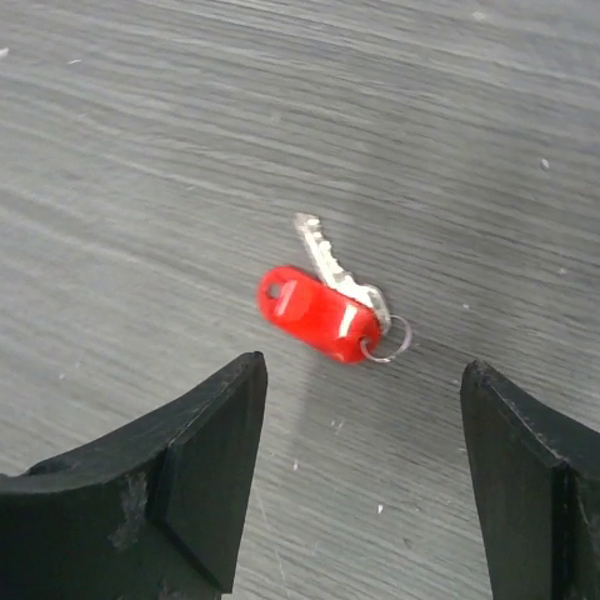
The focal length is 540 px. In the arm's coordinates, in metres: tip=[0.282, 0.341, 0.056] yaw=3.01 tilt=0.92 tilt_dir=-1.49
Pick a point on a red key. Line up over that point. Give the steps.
Red key: at (306, 309)
Spot straight below the gripper: (394, 359)
Gap right in the image: about -0.030 m
Gap up in the image: about 0.018 m
Image right, in the arm's axes = (cos(yaw), sin(yaw)) = (cos(3.01), sin(3.01)) = (-0.991, 0.131)
Image up, in the arm's axes = (-sin(yaw), cos(yaw)) = (-0.131, -0.991)
Move = gap right * image right + gap up * image up = -0.030 * (-0.991, 0.131) + 0.018 * (-0.131, -0.991) = (0.027, -0.022) m
Goal = tip + move = (0.282, 0.341) + (0.027, -0.022) = (0.309, 0.319) m
Length of the move = sqrt(0.027^2 + (-0.022)^2) = 0.035 m
Already lined up (within 0.02 m)? 0.035 >= 0.02, so no
